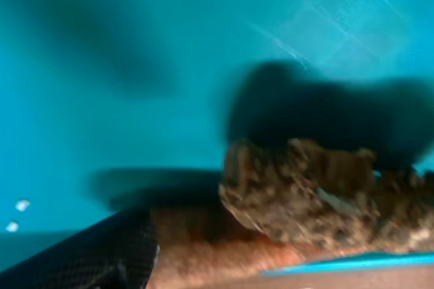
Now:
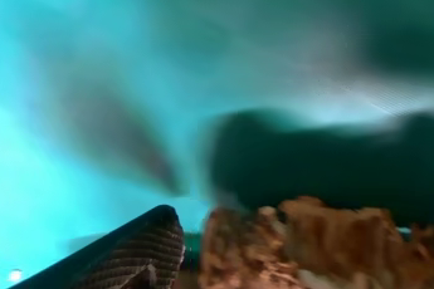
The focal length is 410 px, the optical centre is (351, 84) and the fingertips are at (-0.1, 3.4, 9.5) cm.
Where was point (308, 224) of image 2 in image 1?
[316, 157]
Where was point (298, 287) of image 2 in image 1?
[317, 199]
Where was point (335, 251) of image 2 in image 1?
[337, 178]
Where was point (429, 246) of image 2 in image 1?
[400, 183]
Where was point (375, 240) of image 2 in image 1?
[367, 173]
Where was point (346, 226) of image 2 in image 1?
[345, 161]
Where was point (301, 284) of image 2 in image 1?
[318, 197]
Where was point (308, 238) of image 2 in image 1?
[315, 168]
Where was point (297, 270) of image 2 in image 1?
[316, 187]
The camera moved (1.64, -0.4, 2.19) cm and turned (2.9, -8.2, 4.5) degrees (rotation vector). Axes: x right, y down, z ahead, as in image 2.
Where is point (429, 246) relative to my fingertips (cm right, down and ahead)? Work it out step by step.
Match in image 1: (400, 183)
Lens distortion: small
With the camera's turn undone = (400, 183) rotated by (-2.9, 8.2, -4.5) degrees = (471, 202)
Shift in y = 202 - 246 = -44 px
Pixels from centre = 202 - 84 = 118 px
Depth = (focal length * move down - pixels from centre * move ahead) / shift = (410 * (-0.4) - 118 * 2.19) / (-44) = (-164 - 258.42) / (-44) = -422.42 / (-44) = 9.6 cm
Right of the camera = (x - centre x) * depth / focal length = (429 - 351) * 9.6 / 410 = 1.8 cm
Down from the camera = (y - centre y) * depth / focal length = (246 - 84) * 9.6 / 410 = 3.8 cm
Offset = (right, down, depth) - fingertips = (1.8, 3.8, 9.6) - (-0.1, 3.4, 9.5) = (1.9, 0.4, 0.1) cm
Between the fingers? yes
